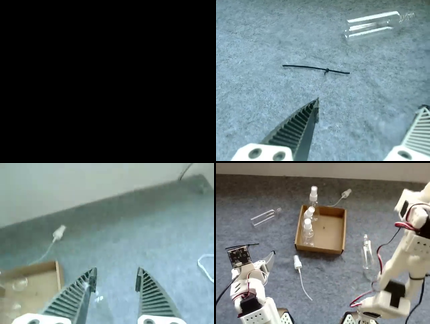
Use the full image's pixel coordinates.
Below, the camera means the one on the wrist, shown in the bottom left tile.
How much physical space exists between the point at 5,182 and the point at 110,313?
380 mm

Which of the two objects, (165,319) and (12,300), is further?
(12,300)

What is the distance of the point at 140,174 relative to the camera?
446 millimetres

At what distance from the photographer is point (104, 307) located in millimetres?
333

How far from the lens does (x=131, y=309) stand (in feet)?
1.08

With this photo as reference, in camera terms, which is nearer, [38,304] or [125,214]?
[38,304]

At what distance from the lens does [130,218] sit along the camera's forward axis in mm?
441

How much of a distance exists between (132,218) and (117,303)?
0.24 metres

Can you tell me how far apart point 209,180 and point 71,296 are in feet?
1.91

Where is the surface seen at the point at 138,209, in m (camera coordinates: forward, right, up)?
(0.455, 0.085, 0.104)

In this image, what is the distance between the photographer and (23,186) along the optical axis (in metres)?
0.37

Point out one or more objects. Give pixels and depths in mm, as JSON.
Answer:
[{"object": "pale wall", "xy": [83, 183], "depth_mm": 412}]

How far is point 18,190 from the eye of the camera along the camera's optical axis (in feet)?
1.22

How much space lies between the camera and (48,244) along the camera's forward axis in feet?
1.37

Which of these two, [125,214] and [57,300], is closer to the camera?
[57,300]

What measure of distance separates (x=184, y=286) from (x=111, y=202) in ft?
1.01

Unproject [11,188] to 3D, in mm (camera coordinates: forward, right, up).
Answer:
(363, -238, 133)

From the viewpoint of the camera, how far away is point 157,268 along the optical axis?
366 mm
